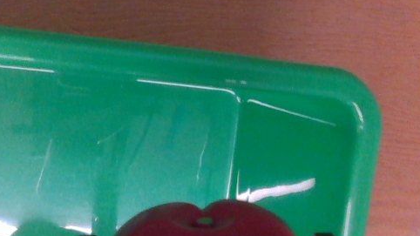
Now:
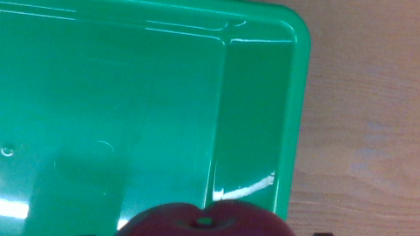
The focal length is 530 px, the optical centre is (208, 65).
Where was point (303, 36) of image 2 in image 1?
[372, 116]
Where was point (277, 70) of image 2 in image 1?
[326, 159]
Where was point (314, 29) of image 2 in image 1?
[357, 76]
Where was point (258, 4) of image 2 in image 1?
[303, 69]
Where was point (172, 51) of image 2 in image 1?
[169, 109]
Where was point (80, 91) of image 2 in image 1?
[44, 166]
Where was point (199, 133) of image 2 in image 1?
hidden
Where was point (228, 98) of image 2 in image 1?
[245, 173]
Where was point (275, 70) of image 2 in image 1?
[323, 159]
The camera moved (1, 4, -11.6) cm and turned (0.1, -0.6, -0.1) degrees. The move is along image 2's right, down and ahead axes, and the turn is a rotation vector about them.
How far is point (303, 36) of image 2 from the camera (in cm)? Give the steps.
Same point in image 1: (372, 116)
Lens distortion: small
Corrected for the turn = (372, 116) rotated by (-0.1, 0.6, 0.1) degrees = (378, 117)
Shift in y = 117 - 36 = 81 px
Pixels from centre = 117 - 65 = 52 px
Depth = (focal length * move down - pixels from centre * move ahead) / shift = (530 * 4 - 52 * (-11.6)) / 81 = (2120 - (-603.2)) / 81 = 2723.2 / 81 = 33.6 cm
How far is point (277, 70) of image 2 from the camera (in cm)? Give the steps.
Same point in image 1: (326, 159)
Lens distortion: small
Corrected for the turn = (326, 159) rotated by (-0.1, 0.6, 0.1) degrees = (332, 160)
Shift in y = 160 - 70 = 90 px
Pixels from centre = 160 - 65 = 95 px
Depth = (focal length * move down - pixels from centre * move ahead) / shift = (530 * 4 - 95 * (-11.6)) / 90 = (2120 - (-1102)) / 90 = 3222 / 90 = 35.8 cm
